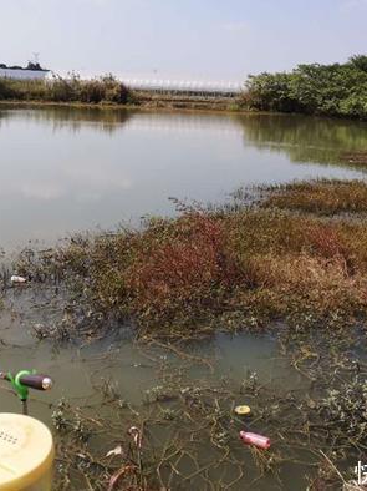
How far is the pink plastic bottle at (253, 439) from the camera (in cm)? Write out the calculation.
Opposite edges: (239, 434), (270, 445)
Physical size ≈ 22.8 cm
Size in pixels = √((270 - 239)² + (445 - 434)²) = 33 px
Focal length ≈ 570 px
Depth = focal length · physical size / size in pixels = 570 · 22.8 / 33 = 393.8 cm
